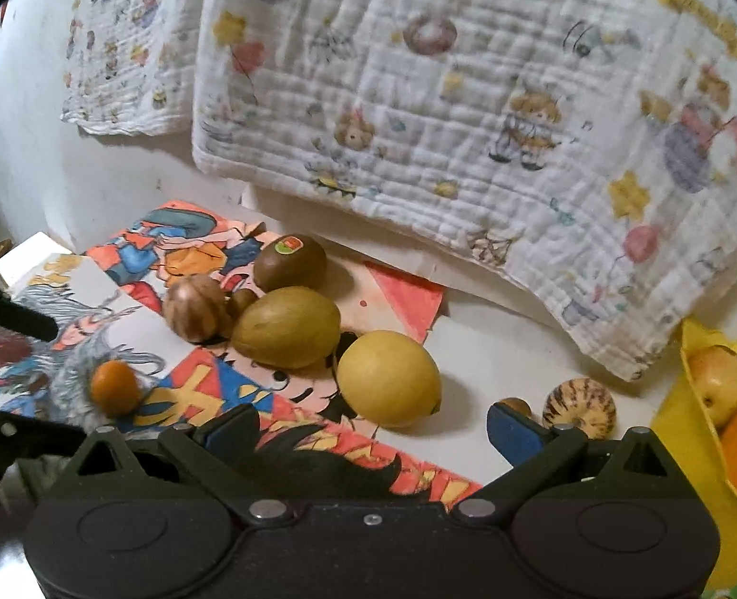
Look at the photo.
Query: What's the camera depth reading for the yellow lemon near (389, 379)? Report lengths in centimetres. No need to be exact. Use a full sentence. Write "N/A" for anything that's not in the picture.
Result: Looking through the camera, the yellow lemon near (389, 379) is about 19 centimetres away.
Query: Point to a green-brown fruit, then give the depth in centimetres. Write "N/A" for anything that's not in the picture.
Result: (287, 326), 21 centimetres
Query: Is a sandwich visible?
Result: no
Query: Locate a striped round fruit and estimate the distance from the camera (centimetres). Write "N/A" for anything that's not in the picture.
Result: (194, 306), 22 centimetres
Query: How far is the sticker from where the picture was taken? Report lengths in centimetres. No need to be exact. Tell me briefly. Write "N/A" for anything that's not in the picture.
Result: The sticker appears at a camera distance of 28 centimetres.
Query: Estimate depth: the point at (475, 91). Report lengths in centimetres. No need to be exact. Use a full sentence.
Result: The photo places the point at (475, 91) at a depth of 20 centimetres.
